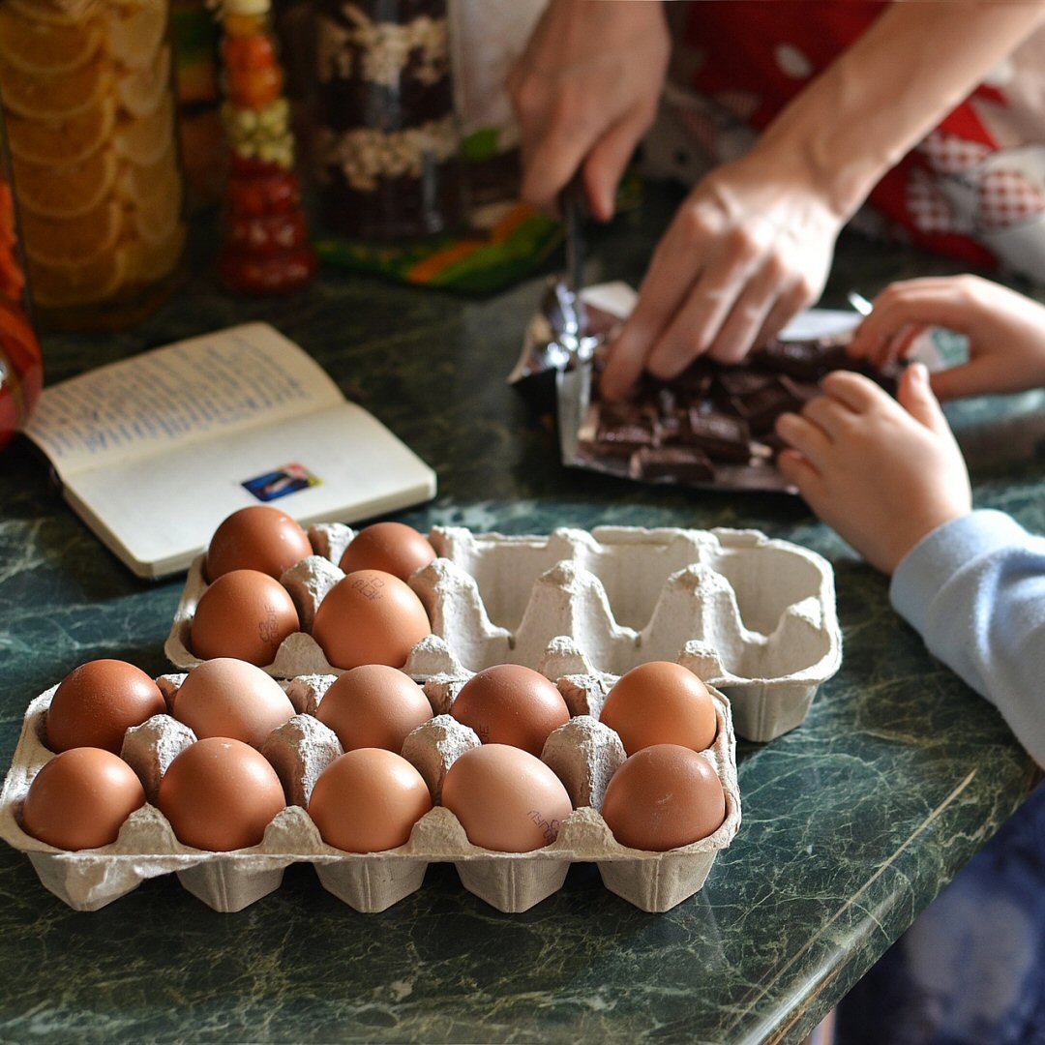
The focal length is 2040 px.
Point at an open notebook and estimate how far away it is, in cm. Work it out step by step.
Pixel: (218, 445)
Edge pixels: (26, 432), (433, 473)
Apparent size = sqrt((433 - 26)^2 + (473 - 432)^2) = 409 px
Actual size: about 17.9 cm
Depth = focal length * actual size / apparent size = 2040 * 17.9 / 409 = 89.3 cm
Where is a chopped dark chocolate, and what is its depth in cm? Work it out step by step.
Pixel: (715, 416)
Edge pixels: (586, 460), (878, 373)
Apparent size = sqrt((878 - 586)^2 + (460 - 373)^2) = 305 px
Actual size: about 13.4 cm
Depth = focal length * actual size / apparent size = 2040 * 13.4 / 305 = 89.6 cm
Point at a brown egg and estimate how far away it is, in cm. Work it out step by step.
Pixel: (506, 798)
Edge pixels: (447, 770), (560, 824)
Apparent size = sqrt((560 - 447)^2 + (824 - 770)^2) = 125 px
Actual size: about 4.0 cm
Depth = focal length * actual size / apparent size = 2040 * 4.0 / 125 = 65.3 cm
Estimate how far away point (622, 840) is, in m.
0.657
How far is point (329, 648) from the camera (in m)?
0.727
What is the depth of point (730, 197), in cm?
93.8
